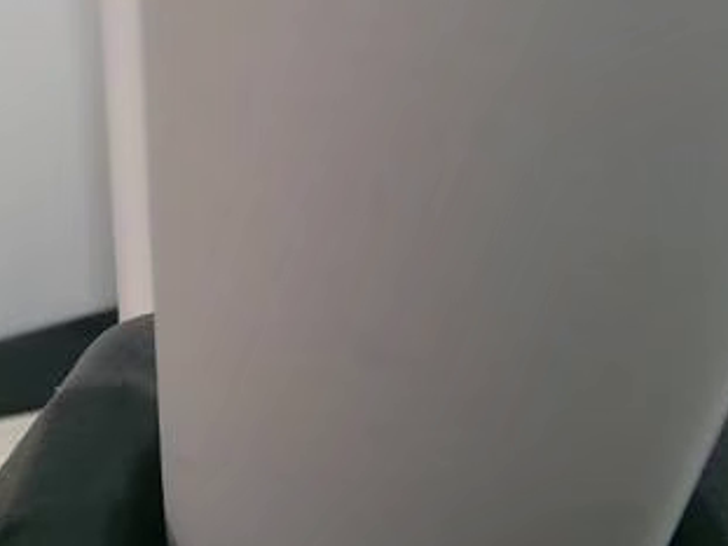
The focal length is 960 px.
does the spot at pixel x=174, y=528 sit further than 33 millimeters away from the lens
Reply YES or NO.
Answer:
YES.
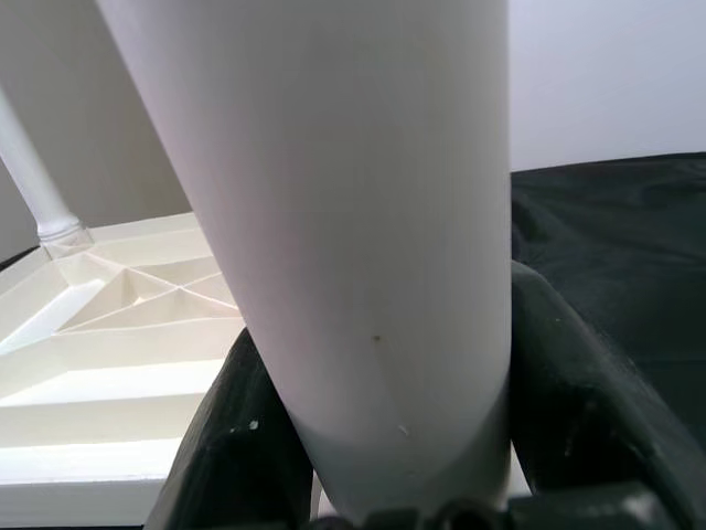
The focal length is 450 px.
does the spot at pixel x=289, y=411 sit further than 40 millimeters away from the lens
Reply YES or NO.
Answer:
YES.
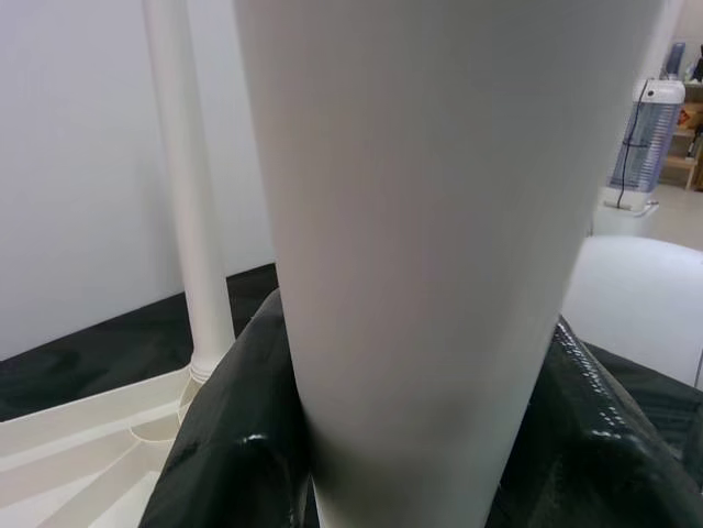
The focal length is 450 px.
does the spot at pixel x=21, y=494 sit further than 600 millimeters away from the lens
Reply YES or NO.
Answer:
NO.
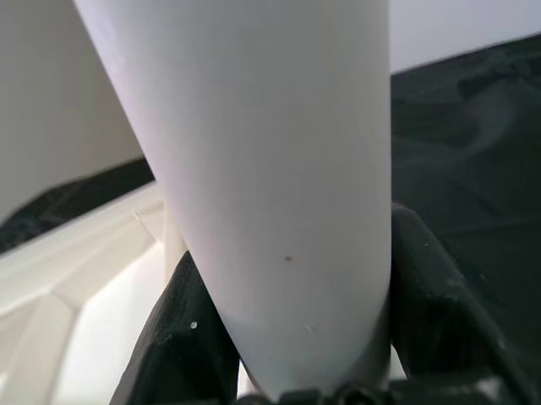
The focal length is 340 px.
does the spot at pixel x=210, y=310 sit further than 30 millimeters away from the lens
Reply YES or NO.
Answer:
YES.
